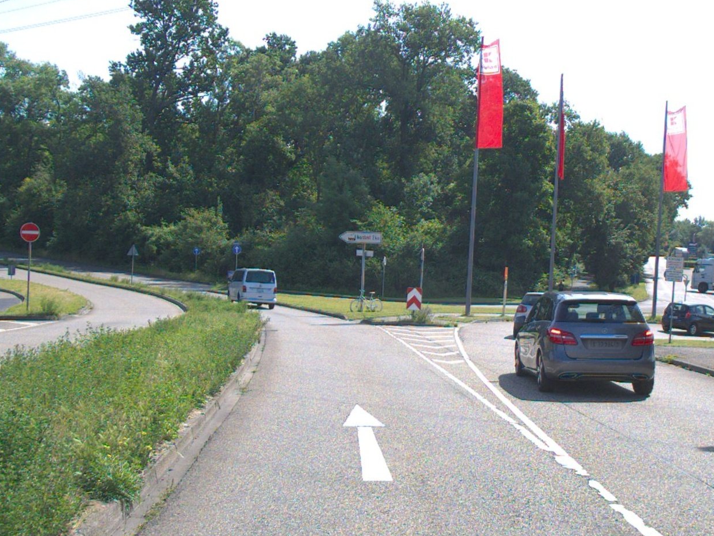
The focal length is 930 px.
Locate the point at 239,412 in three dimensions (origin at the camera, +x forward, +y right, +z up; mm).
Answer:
(11473, -1433, -1695)

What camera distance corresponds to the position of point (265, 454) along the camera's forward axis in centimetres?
868

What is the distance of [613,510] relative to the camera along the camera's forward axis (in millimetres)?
6623

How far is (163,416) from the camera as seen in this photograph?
26.0 feet

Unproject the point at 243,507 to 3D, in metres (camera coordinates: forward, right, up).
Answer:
(6.60, -0.80, -1.61)

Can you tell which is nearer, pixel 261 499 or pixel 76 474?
pixel 76 474

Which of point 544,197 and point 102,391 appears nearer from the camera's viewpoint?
point 102,391

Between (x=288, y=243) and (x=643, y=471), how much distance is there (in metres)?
69.6

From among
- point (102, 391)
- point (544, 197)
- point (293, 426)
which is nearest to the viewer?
point (102, 391)

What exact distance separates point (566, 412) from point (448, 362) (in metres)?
7.81

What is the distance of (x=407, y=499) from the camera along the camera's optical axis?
22.5 feet

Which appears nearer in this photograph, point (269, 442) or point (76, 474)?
point (76, 474)

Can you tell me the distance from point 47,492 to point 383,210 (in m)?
69.9

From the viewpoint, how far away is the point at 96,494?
5.76 meters

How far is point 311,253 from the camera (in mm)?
77504

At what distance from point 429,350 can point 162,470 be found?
15.9 m

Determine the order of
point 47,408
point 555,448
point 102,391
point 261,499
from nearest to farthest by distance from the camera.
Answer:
1. point 261,499
2. point 47,408
3. point 102,391
4. point 555,448

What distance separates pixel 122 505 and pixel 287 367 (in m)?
11.9

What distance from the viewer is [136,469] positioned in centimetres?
674

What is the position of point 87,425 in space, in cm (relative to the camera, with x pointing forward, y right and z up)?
(676, -193, -108)

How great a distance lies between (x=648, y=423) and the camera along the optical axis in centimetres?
1131

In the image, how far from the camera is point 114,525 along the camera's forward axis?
5.91 meters

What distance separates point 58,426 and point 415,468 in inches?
117
